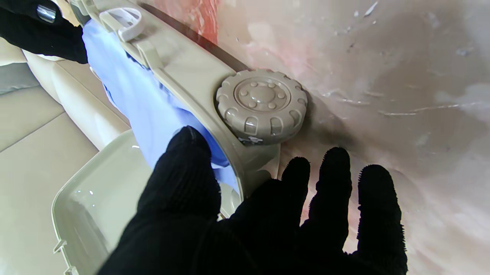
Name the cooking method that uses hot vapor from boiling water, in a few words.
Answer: Steaming
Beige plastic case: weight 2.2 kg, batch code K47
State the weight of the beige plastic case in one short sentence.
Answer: The beige plastic case weighs 2.2 kg.
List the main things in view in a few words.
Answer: Black gloves, beige plastic case, wheel, blue material, glossy surface
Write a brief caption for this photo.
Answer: Gloved hands handling a wheeled plastic case
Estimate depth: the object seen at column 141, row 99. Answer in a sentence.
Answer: The z-distance from the camera to the object seen at column 141, row 99 is 0.151 m.
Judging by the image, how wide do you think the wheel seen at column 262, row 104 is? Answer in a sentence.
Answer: The physical width of the wheel seen at column 262, row 104 comes out to 0.051 m.
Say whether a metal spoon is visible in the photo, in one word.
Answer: No
